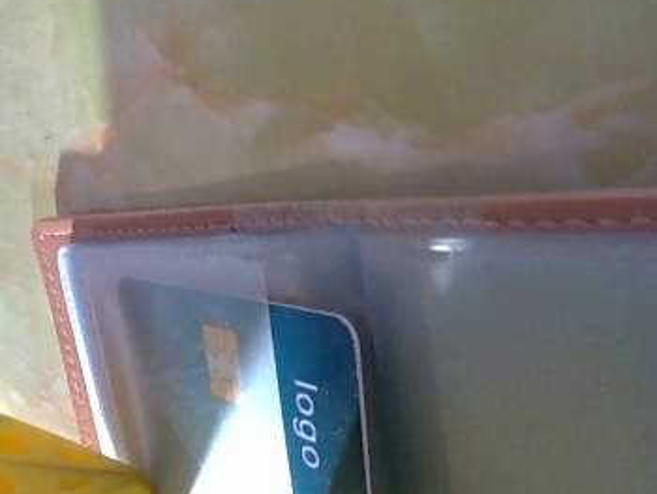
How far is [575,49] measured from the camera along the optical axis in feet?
0.237

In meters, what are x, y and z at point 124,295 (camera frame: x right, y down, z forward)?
(-0.035, 0.008, 0.125)

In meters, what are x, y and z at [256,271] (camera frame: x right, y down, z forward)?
(-0.010, 0.003, 0.099)

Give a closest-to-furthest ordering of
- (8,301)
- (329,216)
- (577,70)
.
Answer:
(577,70) < (329,216) < (8,301)

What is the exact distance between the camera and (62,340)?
15.3cm

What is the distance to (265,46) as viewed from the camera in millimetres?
99

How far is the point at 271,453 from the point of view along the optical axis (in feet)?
0.340

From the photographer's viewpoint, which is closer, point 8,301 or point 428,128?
point 428,128

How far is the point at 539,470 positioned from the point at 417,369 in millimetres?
19

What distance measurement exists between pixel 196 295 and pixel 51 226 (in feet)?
0.176

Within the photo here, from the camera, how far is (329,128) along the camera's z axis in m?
0.095

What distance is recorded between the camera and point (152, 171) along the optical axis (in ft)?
0.400

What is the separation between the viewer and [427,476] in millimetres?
94

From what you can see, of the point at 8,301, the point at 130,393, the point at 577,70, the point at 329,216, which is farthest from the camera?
the point at 8,301

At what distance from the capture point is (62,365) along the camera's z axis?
16.2 cm

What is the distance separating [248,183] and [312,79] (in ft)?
0.066

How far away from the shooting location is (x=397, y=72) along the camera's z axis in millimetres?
86

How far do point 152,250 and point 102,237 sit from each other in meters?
0.020

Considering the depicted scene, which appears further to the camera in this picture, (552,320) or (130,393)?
(130,393)

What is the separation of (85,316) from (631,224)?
0.099 metres

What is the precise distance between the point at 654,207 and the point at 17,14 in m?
0.118

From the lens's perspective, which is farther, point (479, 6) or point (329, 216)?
point (329, 216)

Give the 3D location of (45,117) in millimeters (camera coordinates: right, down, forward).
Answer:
(-54, -25, 140)
